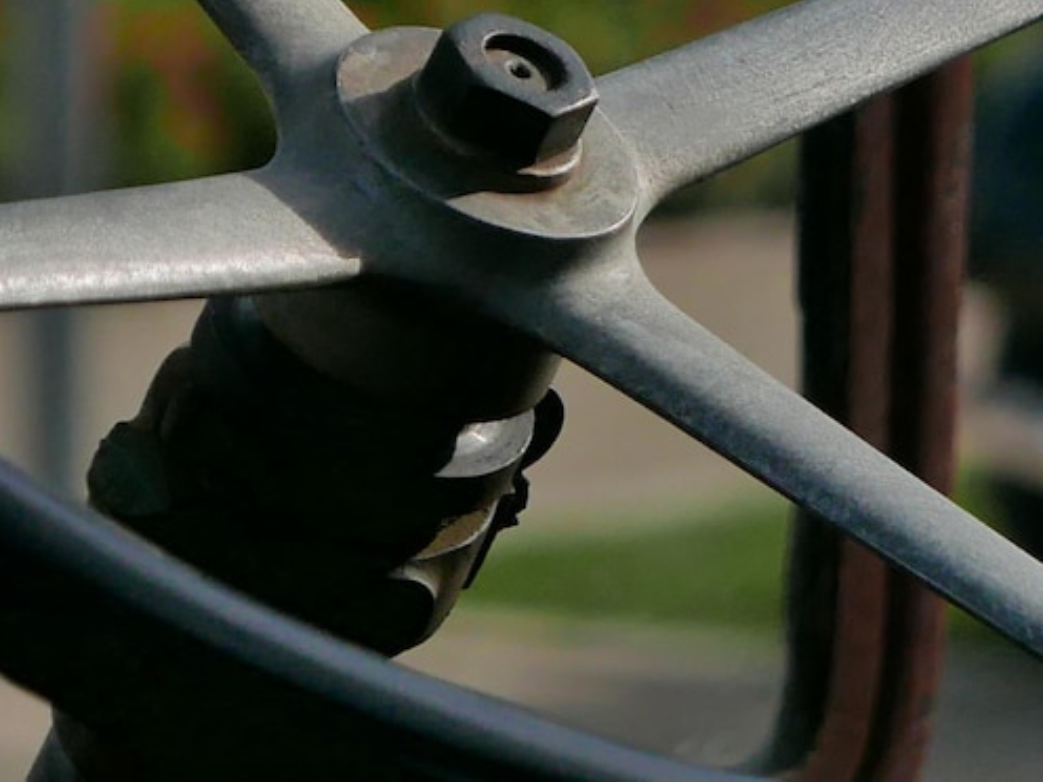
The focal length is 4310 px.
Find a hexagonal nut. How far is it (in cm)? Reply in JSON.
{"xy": [505, 91], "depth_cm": 82.9}
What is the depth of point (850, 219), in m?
0.95
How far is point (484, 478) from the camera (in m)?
0.83
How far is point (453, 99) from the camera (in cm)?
83.0
